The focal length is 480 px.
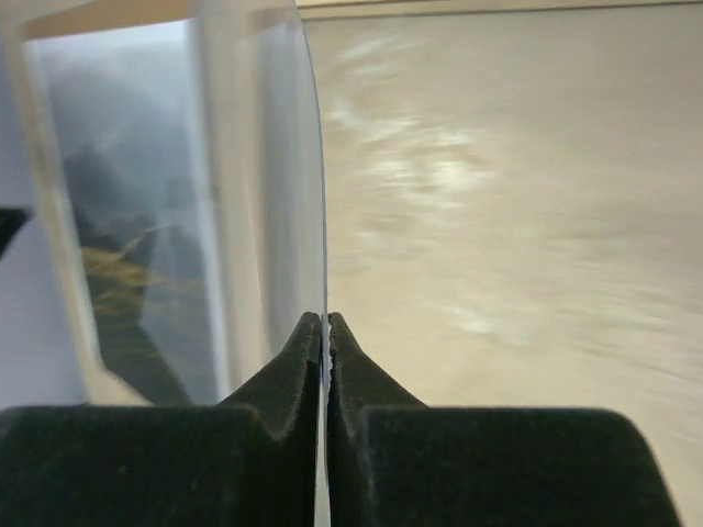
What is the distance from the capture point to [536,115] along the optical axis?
20.4 centimetres

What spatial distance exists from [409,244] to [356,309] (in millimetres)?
62

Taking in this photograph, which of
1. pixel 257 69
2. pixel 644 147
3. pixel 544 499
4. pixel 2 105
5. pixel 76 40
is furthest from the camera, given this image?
pixel 2 105

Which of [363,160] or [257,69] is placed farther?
[257,69]

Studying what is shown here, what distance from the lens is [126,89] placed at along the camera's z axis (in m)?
0.391

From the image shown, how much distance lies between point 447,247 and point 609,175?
8.1 centimetres

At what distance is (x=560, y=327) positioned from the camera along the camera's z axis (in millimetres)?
224

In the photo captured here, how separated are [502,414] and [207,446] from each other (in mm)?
21

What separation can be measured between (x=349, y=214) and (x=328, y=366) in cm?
19.0

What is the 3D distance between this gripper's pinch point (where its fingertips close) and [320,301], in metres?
0.174

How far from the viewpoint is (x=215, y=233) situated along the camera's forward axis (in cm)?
37.2

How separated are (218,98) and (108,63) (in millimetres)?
149

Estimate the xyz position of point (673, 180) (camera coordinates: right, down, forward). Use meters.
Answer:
(0.119, -0.031, 0.181)

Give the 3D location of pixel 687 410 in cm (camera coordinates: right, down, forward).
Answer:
(13.8, 6.1, 20.1)

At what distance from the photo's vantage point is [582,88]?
0.191 meters

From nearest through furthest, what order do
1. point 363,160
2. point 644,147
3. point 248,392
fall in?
1. point 248,392
2. point 644,147
3. point 363,160

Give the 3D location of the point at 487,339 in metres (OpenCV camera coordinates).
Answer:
(0.070, 0.040, 0.250)

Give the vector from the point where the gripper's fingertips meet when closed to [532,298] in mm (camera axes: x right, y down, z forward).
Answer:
(94, -1, 80)

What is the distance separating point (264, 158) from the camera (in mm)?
315

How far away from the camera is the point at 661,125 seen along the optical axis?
179mm

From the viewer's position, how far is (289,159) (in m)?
0.307

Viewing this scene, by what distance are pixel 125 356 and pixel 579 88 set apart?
1.828ft

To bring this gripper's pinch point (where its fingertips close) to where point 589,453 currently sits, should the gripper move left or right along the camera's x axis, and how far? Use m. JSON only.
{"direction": "right", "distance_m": 0.025}

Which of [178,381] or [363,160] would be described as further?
[178,381]

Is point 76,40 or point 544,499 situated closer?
point 544,499

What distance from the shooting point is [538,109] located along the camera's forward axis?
203mm

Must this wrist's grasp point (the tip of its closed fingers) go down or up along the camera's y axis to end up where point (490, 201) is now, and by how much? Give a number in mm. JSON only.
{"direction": "up", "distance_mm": 47}
